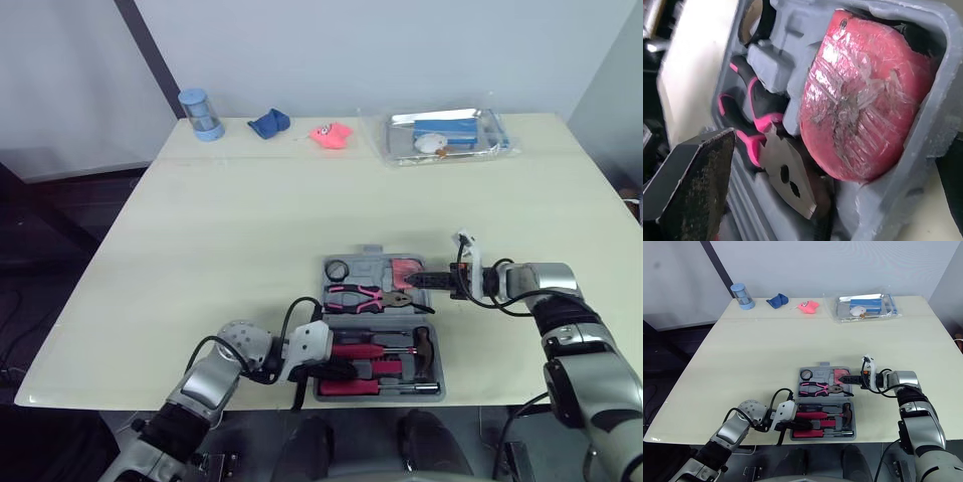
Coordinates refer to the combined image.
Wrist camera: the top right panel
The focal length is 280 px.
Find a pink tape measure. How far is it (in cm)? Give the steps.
Location: (860, 98)
Endpoints: (829, 174), (892, 28)
Apparent span = √((892 − 829)² + (174 − 28)²) = 159 px
Real span ≈ 5.3 cm
Depth = focal length × real span / apparent span = 280 × 5.3 / 159 = 9.3 cm
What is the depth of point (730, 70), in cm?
22.3
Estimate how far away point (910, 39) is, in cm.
8.2
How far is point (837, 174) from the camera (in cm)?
9.7
